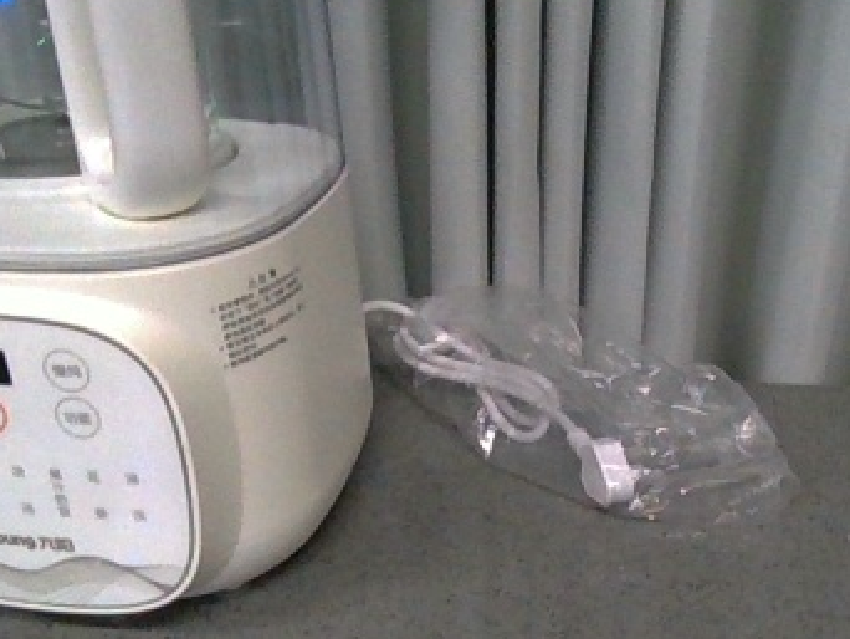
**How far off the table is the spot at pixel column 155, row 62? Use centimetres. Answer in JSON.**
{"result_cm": 23.0}

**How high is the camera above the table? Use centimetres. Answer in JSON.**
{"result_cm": 28.8}

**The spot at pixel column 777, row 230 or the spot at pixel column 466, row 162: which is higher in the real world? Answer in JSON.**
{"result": "spot at pixel column 466, row 162"}

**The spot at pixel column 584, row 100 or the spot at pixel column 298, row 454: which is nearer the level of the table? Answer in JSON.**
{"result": "spot at pixel column 298, row 454"}

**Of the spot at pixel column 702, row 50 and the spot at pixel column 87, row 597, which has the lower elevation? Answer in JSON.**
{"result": "spot at pixel column 87, row 597"}

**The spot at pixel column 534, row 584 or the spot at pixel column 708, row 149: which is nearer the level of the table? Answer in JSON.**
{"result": "spot at pixel column 534, row 584"}

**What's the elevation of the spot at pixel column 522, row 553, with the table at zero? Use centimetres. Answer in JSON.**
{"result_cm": 0.0}

